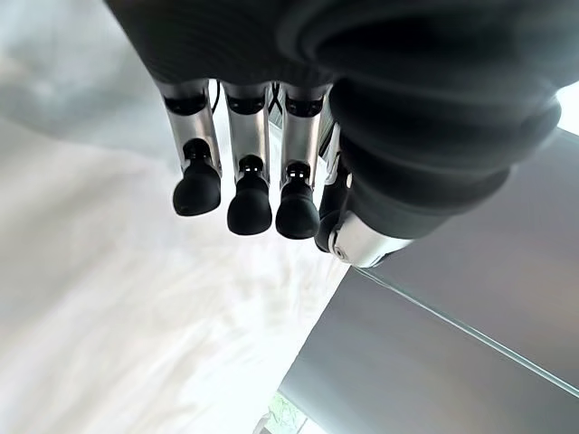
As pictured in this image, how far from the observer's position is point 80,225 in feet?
0.49

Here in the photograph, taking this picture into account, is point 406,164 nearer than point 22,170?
Yes

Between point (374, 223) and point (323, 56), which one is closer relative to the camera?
point (323, 56)

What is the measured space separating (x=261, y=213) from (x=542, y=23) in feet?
0.35

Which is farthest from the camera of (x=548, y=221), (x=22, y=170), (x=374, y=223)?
(x=548, y=221)

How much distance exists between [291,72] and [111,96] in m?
0.12

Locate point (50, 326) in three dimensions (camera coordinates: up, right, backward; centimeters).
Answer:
(-5.0, -13.0, -15.0)

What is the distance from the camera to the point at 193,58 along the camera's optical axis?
6.7cm

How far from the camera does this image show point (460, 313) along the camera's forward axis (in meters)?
0.91

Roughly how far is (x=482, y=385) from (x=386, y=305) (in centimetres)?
36.2

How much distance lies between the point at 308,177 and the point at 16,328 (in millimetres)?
159

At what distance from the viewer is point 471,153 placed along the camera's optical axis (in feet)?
0.18

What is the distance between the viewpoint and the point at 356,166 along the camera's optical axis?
0.242ft

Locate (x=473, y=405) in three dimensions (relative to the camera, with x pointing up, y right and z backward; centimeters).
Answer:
(-53.7, 55.3, -88.2)

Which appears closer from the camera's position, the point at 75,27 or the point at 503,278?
the point at 75,27

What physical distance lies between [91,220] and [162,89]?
8.9 centimetres

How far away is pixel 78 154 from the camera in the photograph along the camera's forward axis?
14.0cm

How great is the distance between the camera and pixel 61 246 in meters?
0.14

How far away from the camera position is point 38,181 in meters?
0.13

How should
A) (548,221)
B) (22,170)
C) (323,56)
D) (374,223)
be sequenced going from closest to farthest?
(323,56) → (374,223) → (22,170) → (548,221)

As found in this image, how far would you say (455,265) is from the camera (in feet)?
3.02

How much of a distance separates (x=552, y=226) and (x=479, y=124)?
1092 mm

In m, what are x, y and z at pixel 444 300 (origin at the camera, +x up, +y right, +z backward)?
(-0.219, 0.483, -0.923)
